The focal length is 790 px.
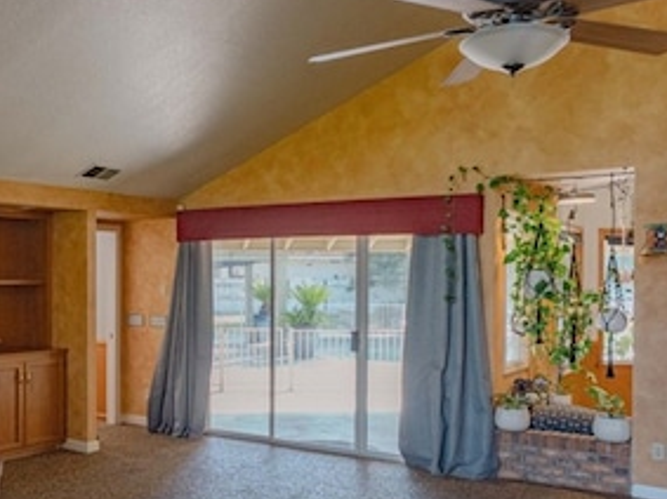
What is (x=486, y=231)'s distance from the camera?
6.80 m

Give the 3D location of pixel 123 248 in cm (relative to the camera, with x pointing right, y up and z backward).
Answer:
(-229, 2, -842)

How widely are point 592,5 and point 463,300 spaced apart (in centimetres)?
389

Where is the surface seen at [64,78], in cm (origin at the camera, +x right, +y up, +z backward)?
(-172, 110, -492)

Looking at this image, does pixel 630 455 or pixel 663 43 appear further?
pixel 630 455

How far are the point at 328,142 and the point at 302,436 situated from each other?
2774 mm

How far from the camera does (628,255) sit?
9447 millimetres

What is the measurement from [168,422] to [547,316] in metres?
3.68

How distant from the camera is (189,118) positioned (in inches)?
246

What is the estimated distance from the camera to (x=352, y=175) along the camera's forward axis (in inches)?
286

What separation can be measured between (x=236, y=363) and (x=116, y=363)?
145 cm

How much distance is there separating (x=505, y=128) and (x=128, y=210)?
3429mm

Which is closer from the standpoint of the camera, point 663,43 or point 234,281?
point 663,43

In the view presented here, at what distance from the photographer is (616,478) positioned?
6.34 m

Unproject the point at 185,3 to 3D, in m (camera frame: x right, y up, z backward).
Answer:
(-0.88, 1.44, -4.62)

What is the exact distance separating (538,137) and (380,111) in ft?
4.35

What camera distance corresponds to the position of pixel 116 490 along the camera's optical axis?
573 centimetres

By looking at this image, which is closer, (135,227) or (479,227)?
(479,227)

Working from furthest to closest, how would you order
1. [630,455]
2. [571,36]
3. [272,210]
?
[272,210]
[630,455]
[571,36]

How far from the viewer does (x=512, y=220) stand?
7025 mm

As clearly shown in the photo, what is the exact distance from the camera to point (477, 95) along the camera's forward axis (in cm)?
683

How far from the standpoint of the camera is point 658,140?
247 inches

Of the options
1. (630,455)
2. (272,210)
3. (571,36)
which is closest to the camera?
(571,36)
